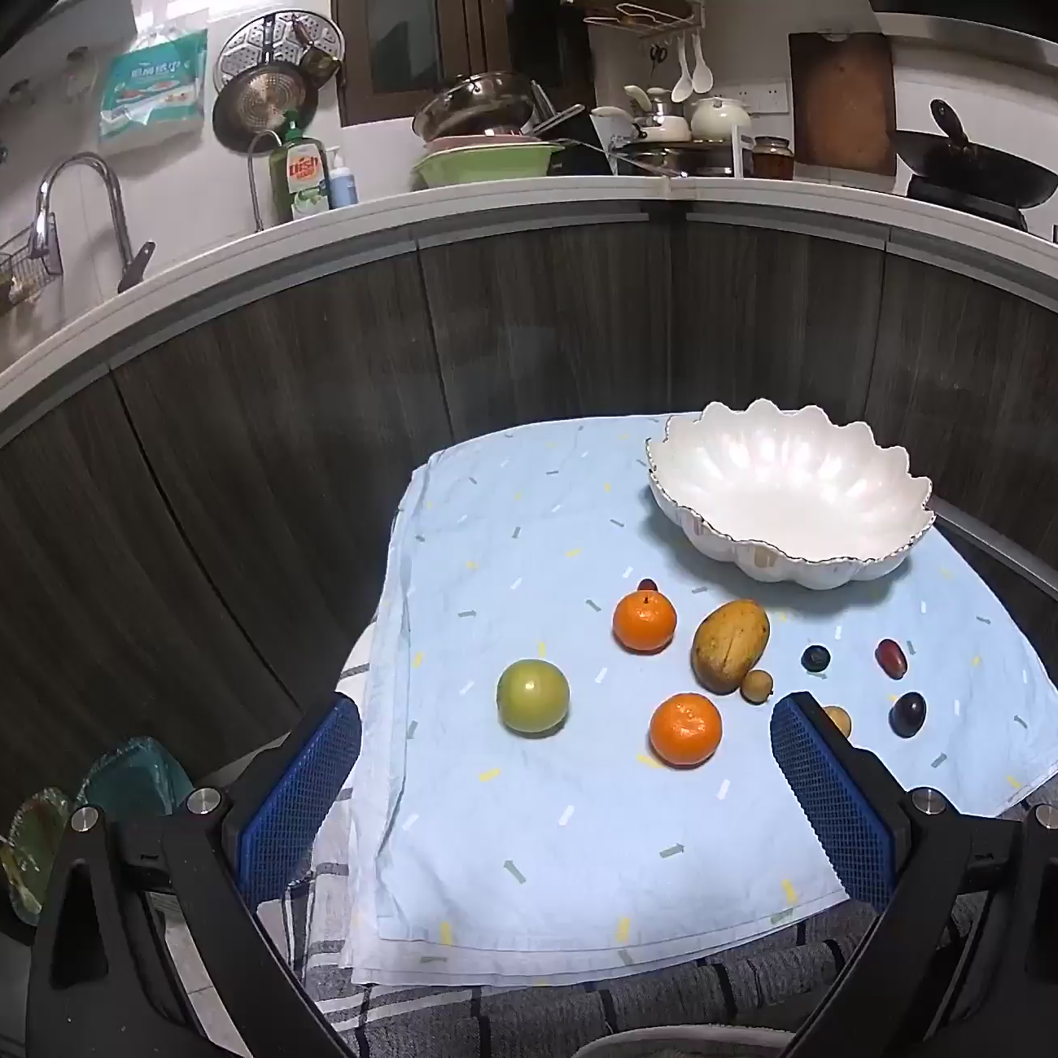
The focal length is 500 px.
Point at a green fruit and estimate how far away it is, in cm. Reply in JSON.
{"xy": [532, 696], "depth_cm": 29.3}
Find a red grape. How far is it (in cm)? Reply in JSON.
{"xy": [890, 658], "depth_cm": 31.1}
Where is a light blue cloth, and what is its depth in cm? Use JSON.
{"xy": [555, 814], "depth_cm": 26.6}
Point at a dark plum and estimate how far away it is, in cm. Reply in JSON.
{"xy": [907, 714], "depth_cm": 26.6}
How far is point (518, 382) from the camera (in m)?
0.70
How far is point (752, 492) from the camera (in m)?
0.50
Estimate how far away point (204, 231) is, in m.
0.61
